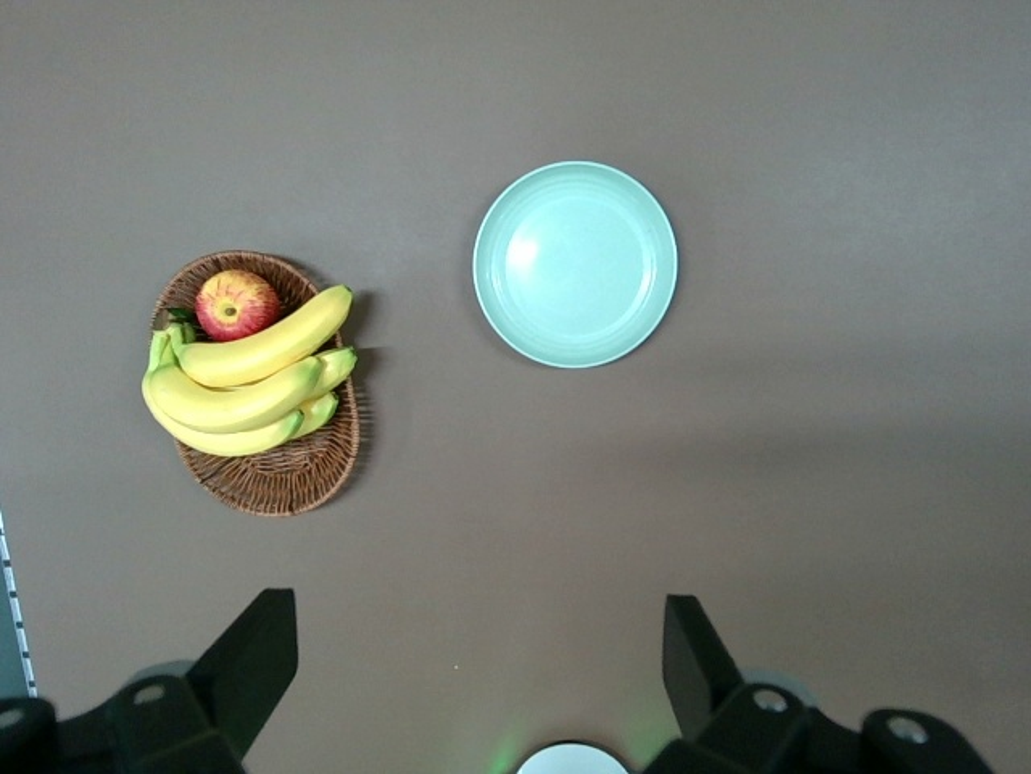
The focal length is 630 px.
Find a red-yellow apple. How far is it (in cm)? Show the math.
Pixel: (237, 305)
Endpoints: (197, 316), (273, 290)
Apparent size = √((273 − 197)² + (316 − 290)²) = 80 px
True size ≈ 7.4 cm
Distance = focal length × true size / apparent size = 630 × 7.4 / 80 = 58.3 cm
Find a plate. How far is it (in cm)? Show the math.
Pixel: (574, 257)
Endpoints: (575, 162), (575, 366)
Apparent size = 366 − 162 = 204 px
True size ≈ 19.8 cm
Distance = focal length × true size / apparent size = 630 × 19.8 / 204 = 61.1 cm
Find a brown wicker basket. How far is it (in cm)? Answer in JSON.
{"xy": [287, 479], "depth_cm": 68.6}
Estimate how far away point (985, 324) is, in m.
0.616
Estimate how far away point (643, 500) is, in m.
0.671
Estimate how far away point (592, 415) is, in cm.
65.9
